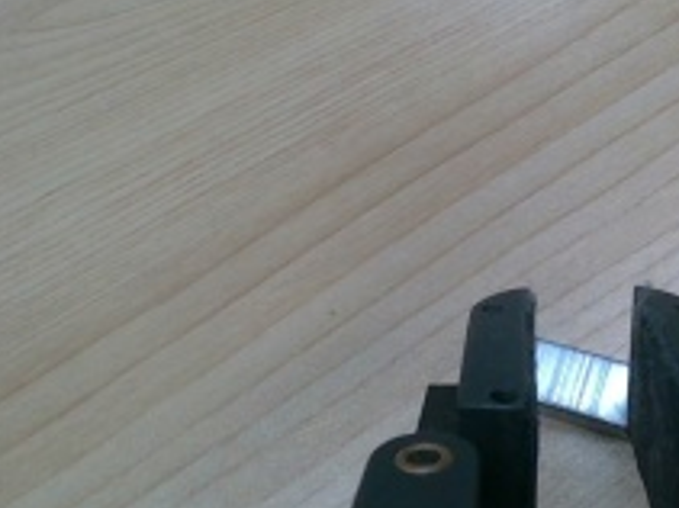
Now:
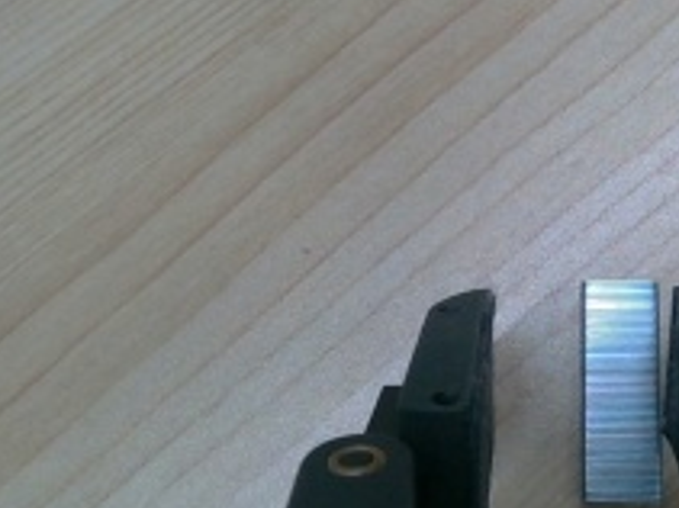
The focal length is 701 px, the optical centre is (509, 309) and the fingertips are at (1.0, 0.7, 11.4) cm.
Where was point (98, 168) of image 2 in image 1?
[172, 231]
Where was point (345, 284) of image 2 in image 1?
[363, 343]
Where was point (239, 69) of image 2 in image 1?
[302, 163]
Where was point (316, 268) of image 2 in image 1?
[340, 327]
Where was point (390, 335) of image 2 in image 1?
[398, 388]
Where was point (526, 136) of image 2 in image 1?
[532, 235]
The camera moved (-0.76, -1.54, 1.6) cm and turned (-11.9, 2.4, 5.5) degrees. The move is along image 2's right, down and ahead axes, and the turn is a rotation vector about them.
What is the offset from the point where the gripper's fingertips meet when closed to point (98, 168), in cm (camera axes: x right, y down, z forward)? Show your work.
In image 1: (172, 231)
Lens distortion: small
With the camera's turn undone = (172, 231) rotated by (11.9, -2.4, -5.5) degrees = (106, 112)
Parallax in y = 112 - 168 = -56 px
Pixels from centre = 112 - 309 = -197 px
Depth = (focal length · move down - pixels from centre · move ahead) / parallax = (701 · (-1.54) - (-197) · 1.6) / (-56) = (-1079.54 - (-315.2)) / (-56) = -764.34 / (-56) = 13.6 cm
Right of the camera = (x - centre x) · depth / focal length = (98 - 509) · 13.6 / 701 = -8.0 cm
Down from the camera = (y - centre y) · depth / focal length = (168 - 309) · 13.6 / 701 = -2.7 cm
Offset = (right, down, depth) - fingertips = (-8.0, -2.7, 13.6) - (1.0, 0.7, 11.4) = (-9.0, -3.4, 2.2) cm
Between the fingers? no
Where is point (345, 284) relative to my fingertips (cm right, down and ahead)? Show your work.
In image 1: (363, 343)
Lens distortion: small
With the camera's turn undone = (363, 343) rotated by (11.9, -2.4, -5.5) degrees = (327, 212)
Parallax in y = 212 - 284 = -72 px
Pixels from centre = 212 - 309 = -97 px
Depth = (focal length · move down - pixels from centre · move ahead) / parallax = (701 · (-1.54) - (-97) · 1.6) / (-72) = (-1079.54 - (-155.2)) / (-72) = -924.34 / (-72) = 12.8 cm
Right of the camera = (x - centre x) · depth / focal length = (345 - 509) · 12.8 / 701 = -3.0 cm
Down from the camera = (y - centre y) · depth / focal length = (284 - 309) · 12.8 / 701 = -0.5 cm
Offset = (right, down, depth) - fingertips = (-3.0, -0.5, 12.8) - (1.0, 0.7, 11.4) = (-4.0, -1.2, 1.4) cm
Between the fingers? no
